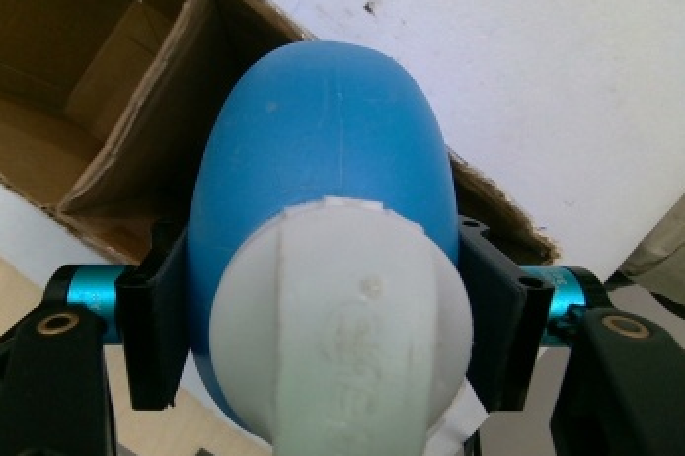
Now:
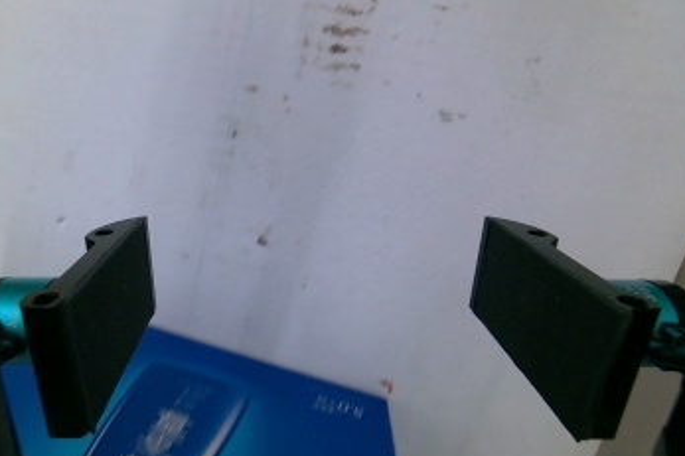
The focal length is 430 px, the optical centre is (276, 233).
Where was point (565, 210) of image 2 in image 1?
[645, 84]
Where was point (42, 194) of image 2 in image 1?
out of view
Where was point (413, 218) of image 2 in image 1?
[517, 40]
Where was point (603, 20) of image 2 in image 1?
out of view
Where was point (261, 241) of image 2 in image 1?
[368, 8]
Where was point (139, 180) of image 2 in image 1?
out of view
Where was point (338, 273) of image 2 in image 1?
[428, 67]
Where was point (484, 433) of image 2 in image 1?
hidden
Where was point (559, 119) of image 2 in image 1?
out of view
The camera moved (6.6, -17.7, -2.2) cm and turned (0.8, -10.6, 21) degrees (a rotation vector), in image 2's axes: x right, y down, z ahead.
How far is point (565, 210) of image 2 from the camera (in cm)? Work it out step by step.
In image 1: (645, 84)
Lens distortion: small
With the camera's turn undone = (645, 84) rotated by (-0.8, 10.6, -21) degrees = (706, -97)
Disparity in y = -97 - 210 = -307 px
Pixels from centre = -97 - 233 = -330 px
Depth = (focal length × move down - pixels from centre × move ahead) / disparity = (430 × (-17.7) - (-330) × (-2.2)) / (-307) = (-7611 - 726) / (-307) = -8337 / (-307) = 27.2 cm
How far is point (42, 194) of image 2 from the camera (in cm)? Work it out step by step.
In image 1: out of view, so can't triangulate
Depth by eye ≈ 32.0 cm
